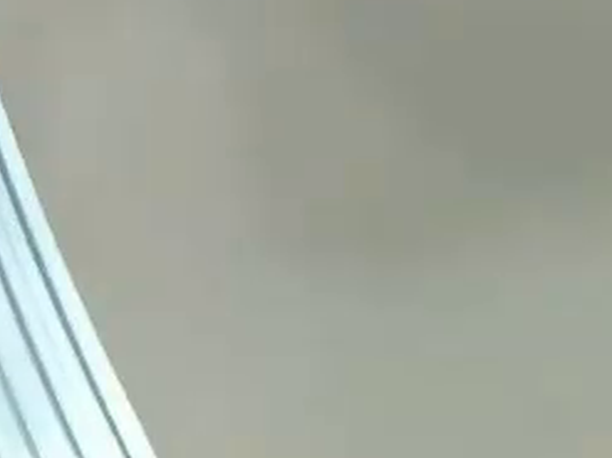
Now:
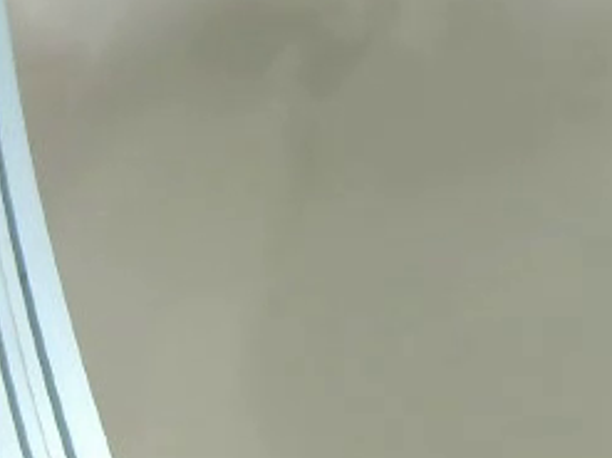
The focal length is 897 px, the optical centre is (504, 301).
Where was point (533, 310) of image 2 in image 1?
[581, 292]
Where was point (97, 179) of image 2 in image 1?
[101, 188]
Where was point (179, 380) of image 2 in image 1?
[225, 400]
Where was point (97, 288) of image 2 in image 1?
[123, 309]
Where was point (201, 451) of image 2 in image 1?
out of view
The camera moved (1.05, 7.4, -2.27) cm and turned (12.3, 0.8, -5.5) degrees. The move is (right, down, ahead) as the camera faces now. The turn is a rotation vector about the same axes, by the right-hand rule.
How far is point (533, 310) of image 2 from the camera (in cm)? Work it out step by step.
Match in image 1: (581, 292)
Lens distortion: small
Corrected for the turn = (581, 292) rotated by (-12.3, -0.8, 5.5) degrees = (561, 494)
Disparity in y = 494 - 310 = 184 px
Pixels from centre = 494 - 301 = 193 px
Depth = (focal length × move down - pixels from centre × move ahead) / disparity = (897 × 7.4 - 193 × (-2.27)) / 184 = (6637.8 - (-438.11)) / 184 = 7075.91 / 184 = 38.5 cm
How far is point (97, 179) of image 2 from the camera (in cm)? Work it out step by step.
Match in image 1: (101, 188)
Lens distortion: too large to triangulate
Depth by eye ≈ 41.5 cm
